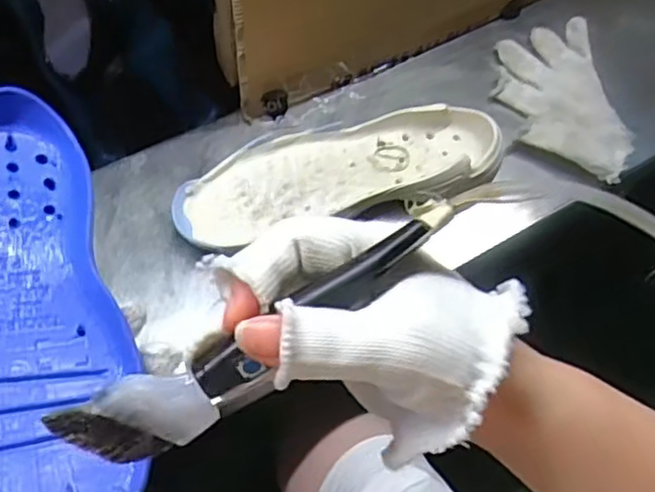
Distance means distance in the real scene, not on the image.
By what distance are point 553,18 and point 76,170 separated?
0.57m

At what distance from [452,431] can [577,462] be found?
0.06 m

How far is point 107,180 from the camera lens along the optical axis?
0.58 metres

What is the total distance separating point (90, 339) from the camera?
30.3cm

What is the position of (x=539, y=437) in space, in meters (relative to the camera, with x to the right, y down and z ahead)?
(0.082, 0.075, 0.265)

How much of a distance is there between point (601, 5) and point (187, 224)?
0.56m

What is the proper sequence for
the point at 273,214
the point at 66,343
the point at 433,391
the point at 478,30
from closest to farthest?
1. the point at 433,391
2. the point at 66,343
3. the point at 273,214
4. the point at 478,30

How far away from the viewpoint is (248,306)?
24.0 centimetres

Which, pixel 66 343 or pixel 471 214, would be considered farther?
pixel 471 214

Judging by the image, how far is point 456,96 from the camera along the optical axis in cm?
66.8

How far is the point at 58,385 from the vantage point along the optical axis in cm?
28.8

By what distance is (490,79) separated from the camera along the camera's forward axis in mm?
681

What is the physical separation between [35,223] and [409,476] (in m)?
0.38

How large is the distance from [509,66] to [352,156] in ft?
0.69

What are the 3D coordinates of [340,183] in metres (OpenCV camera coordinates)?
(0.011, -0.054, 0.584)

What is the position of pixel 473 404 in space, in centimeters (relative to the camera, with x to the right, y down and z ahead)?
(5.2, 5.6, 24.2)

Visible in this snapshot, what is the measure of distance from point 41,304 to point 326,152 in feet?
1.11

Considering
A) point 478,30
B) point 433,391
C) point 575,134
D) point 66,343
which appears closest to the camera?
point 433,391

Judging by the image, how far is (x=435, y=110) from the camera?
1.965 ft

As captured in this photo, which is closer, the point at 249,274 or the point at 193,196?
the point at 249,274

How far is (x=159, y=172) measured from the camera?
593 millimetres

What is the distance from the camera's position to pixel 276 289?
0.25m
